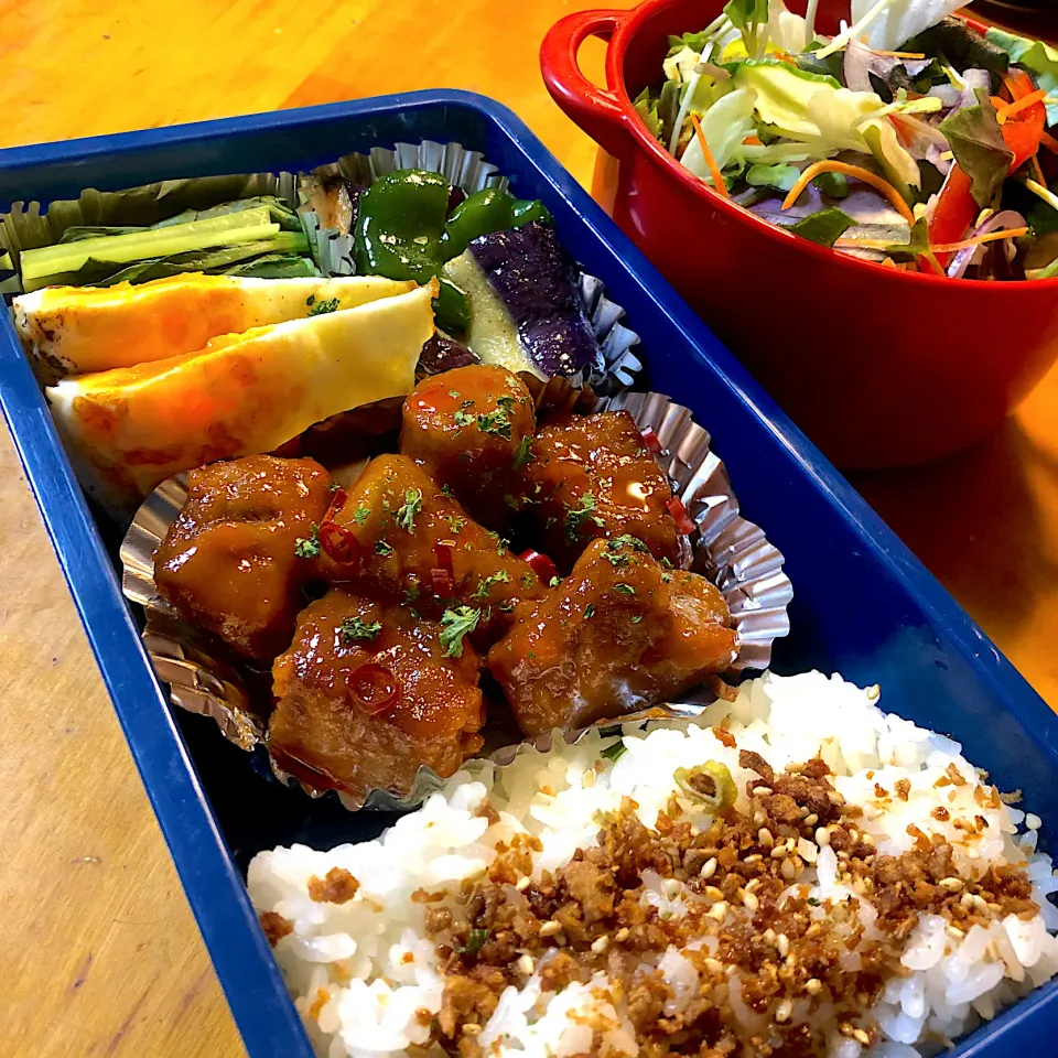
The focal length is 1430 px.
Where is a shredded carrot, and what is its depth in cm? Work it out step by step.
Location: (855, 175)
Opposite edges: (800, 175), (903, 196)
Size in the image = √((903 − 800)² + (196 − 175)²) = 105 px
Physical size ≈ 1.9 cm
Distance = focal length × physical size ÷ size in the image = 1430 × 1.9 ÷ 105 = 25.9 cm
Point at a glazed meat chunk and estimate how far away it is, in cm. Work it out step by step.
Location: (612, 640)
Opposite edges: (501, 684), (722, 596)
Size in the image = √((722 − 501)² + (684 − 596)²) = 238 px
Physical size ≈ 3.7 cm
Distance = focal length × physical size ÷ size in the image = 1430 × 3.7 ÷ 238 = 22.2 cm
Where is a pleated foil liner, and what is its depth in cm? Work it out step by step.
Location: (710, 558)
Opposite edges: (148, 651), (770, 547)
Size in the image = √((770 − 148)² + (651 − 547)²) = 631 px
Physical size ≈ 10.6 cm
Distance = focal length × physical size ÷ size in the image = 1430 × 10.6 ÷ 631 = 24.0 cm
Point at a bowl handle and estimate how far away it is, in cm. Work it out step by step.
Location: (576, 84)
Opposite edges: (569, 14), (607, 153)
Size in the image = √((607 − 569)² + (153 − 14)²) = 144 px
Physical size ≈ 2.6 cm
Distance = focal length × physical size ÷ size in the image = 1430 × 2.6 ÷ 144 = 25.8 cm
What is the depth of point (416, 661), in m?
0.217
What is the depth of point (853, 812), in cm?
21.7
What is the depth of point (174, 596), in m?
0.221
